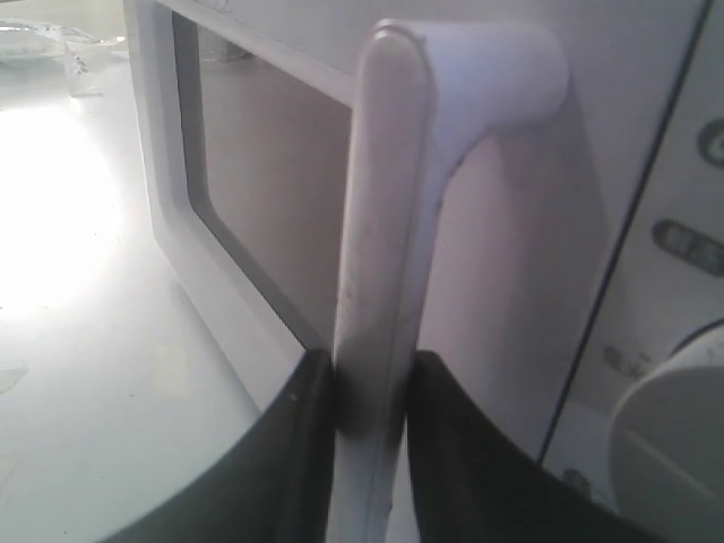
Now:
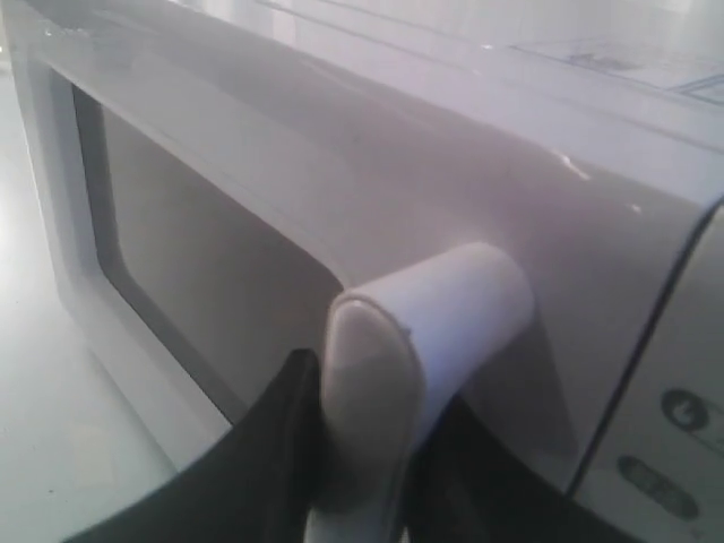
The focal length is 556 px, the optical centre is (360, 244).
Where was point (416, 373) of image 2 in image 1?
moved
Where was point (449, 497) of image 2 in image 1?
on the gripper
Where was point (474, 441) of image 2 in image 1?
on the gripper
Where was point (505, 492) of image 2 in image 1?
on the gripper
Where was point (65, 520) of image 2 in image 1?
[139, 392]
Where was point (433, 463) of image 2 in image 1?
on the gripper
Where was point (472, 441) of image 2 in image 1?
on the gripper
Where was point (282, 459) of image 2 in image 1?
on the gripper
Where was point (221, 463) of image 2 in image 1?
on the gripper
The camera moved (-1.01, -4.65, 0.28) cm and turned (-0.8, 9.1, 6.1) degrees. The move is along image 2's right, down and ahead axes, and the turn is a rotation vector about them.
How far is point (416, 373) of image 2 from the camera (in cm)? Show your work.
Same point in image 1: it moved, so can't triangulate
Depth: about 7.7 cm
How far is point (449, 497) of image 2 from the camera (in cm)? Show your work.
Same point in image 1: it moves with the camera, so can't triangulate
Depth: about 7.8 cm
